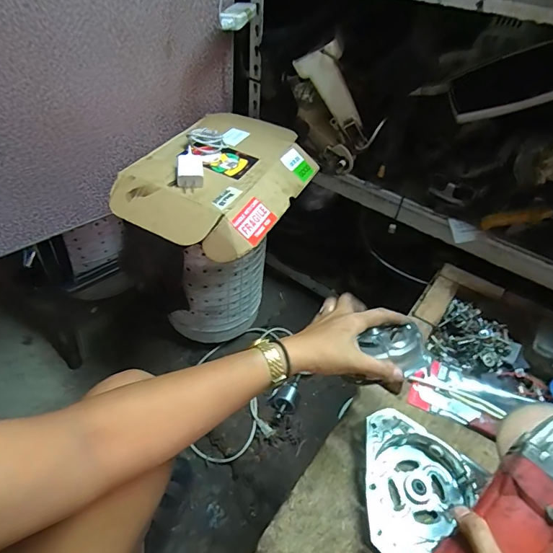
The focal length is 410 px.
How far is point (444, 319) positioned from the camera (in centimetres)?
70.9

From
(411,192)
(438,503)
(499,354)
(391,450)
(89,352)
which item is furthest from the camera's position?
(89,352)

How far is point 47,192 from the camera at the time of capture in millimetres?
720

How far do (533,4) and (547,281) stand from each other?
1.446ft

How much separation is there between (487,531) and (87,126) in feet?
2.560

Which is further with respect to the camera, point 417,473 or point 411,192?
point 411,192

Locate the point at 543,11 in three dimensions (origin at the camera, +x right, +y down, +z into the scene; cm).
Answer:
(34.7, -34.7, 53.5)

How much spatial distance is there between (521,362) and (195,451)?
63.6 centimetres

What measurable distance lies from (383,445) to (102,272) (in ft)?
2.444

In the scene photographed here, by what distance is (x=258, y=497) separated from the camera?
827 millimetres

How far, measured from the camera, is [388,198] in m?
0.842

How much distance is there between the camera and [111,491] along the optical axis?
38.3 cm

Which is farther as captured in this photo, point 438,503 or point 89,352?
point 89,352

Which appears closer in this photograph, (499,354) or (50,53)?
(50,53)

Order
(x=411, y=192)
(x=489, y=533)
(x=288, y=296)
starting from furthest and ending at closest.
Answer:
(x=288, y=296)
(x=411, y=192)
(x=489, y=533)

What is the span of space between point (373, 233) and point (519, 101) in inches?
16.40

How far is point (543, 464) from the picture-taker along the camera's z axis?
38.5 cm

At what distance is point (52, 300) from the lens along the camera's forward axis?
3.490 ft

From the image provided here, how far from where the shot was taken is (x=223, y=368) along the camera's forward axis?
1.397 feet

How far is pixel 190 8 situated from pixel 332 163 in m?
0.396

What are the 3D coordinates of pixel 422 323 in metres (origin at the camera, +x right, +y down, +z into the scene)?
(0.237, 0.074, 0.687)

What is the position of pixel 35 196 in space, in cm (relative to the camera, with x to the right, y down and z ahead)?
(-44.1, -14.8, 70.9)

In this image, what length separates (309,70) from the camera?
0.869 metres
